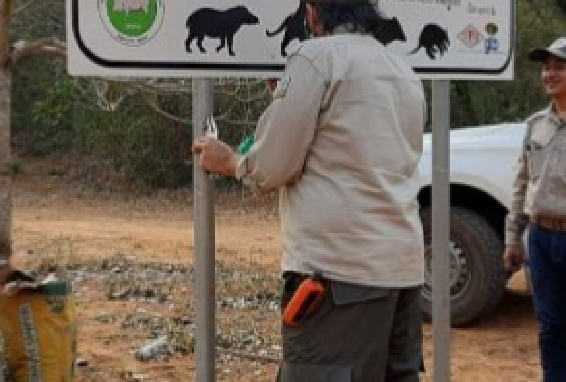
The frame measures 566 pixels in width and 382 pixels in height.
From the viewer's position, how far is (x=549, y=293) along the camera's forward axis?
15.6 feet

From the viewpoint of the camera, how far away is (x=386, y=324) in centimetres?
292

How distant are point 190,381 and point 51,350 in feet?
3.11

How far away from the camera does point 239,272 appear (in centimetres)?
873

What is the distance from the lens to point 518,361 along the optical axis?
6110 mm

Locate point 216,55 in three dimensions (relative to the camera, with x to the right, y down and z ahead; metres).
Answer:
(-0.20, -0.41, 3.01)

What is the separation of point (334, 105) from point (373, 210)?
1.04 feet

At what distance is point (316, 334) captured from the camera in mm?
2837

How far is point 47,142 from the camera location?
817 inches

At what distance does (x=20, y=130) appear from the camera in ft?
69.4

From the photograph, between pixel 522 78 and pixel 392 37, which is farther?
pixel 522 78

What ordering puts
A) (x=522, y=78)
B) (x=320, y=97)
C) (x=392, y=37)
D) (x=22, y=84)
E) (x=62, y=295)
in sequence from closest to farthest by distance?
(x=320, y=97) → (x=392, y=37) → (x=62, y=295) → (x=522, y=78) → (x=22, y=84)

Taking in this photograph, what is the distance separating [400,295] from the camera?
2.99 metres

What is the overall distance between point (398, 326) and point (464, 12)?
1476 mm

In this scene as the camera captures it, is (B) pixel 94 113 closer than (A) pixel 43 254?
No

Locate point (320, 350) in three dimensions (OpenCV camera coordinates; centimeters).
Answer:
(10, 44, 284)

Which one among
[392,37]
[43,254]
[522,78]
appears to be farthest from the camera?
[522,78]

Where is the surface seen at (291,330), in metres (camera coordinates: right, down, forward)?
(0.02, 0.39, 2.86)

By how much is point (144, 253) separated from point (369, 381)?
746 cm

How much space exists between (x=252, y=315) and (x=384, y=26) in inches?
151

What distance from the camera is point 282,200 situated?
295cm

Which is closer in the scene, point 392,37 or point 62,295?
point 392,37

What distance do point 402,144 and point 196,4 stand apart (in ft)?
2.42
